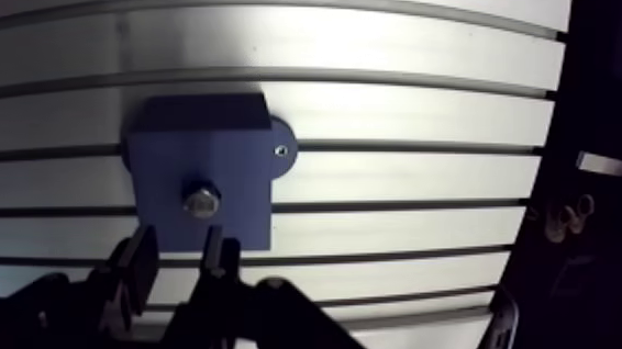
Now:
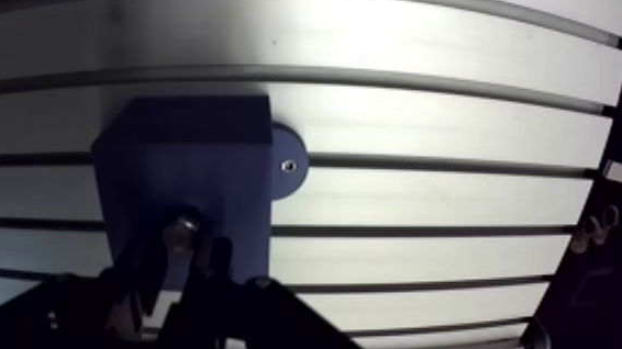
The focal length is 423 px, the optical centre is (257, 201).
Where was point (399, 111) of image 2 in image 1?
[365, 102]
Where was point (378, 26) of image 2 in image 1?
[345, 32]
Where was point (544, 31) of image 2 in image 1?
[488, 29]
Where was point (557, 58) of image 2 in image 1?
[501, 52]
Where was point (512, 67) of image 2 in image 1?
[461, 61]
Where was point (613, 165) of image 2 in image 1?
[586, 156]
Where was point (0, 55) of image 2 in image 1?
[23, 61]
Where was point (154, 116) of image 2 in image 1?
[165, 110]
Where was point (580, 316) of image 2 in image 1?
[561, 304]
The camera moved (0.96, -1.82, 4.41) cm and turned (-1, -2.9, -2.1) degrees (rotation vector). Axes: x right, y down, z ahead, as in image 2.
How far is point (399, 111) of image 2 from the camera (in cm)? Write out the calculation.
Match in image 1: (365, 102)
Lens distortion: too large to triangulate
Depth by eye ≈ 22.3 cm
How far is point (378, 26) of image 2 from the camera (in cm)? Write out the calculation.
Match in image 1: (345, 32)
Lens distortion: too large to triangulate
Depth by eye ≈ 19.9 cm
